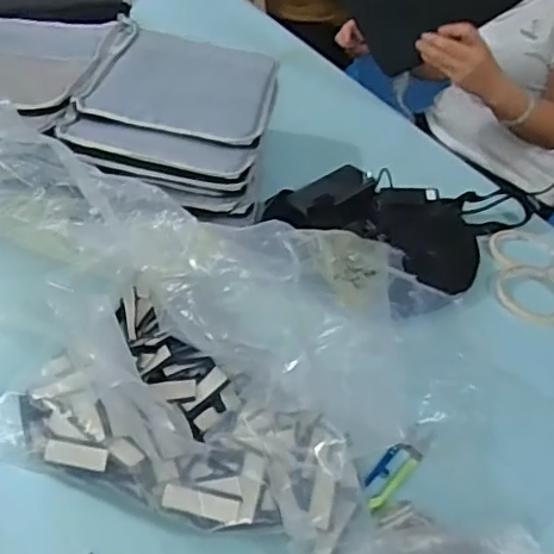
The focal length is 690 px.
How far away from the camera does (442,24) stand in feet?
3.550

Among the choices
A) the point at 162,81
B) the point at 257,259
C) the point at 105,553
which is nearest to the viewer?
the point at 105,553

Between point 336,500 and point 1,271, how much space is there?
1.282 feet

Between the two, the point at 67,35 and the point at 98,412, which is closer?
the point at 98,412

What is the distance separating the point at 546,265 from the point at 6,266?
65.7cm

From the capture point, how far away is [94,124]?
2.580ft

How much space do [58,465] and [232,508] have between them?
0.155 metres

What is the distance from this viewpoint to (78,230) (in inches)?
23.71

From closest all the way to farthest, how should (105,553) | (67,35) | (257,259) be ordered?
(105,553), (257,259), (67,35)

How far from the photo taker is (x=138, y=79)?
33.87 inches

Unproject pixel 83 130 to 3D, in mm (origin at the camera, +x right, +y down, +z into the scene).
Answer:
(-221, -168, 778)

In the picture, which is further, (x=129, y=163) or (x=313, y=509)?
(x=129, y=163)

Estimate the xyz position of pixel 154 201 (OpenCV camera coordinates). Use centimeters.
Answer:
(-11.1, -6.8, 62.1)

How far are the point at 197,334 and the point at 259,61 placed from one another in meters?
0.488

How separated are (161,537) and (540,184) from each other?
1075 mm

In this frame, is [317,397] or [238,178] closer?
[317,397]

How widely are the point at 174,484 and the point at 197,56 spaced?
58.9cm

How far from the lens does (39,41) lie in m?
0.932

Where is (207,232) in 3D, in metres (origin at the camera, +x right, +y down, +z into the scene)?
(-0.063, -0.040, 0.628)

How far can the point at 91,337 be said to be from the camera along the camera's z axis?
2.034ft

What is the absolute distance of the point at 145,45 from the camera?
937 millimetres

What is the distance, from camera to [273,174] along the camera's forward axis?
101.9 cm

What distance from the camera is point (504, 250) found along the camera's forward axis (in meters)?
0.933
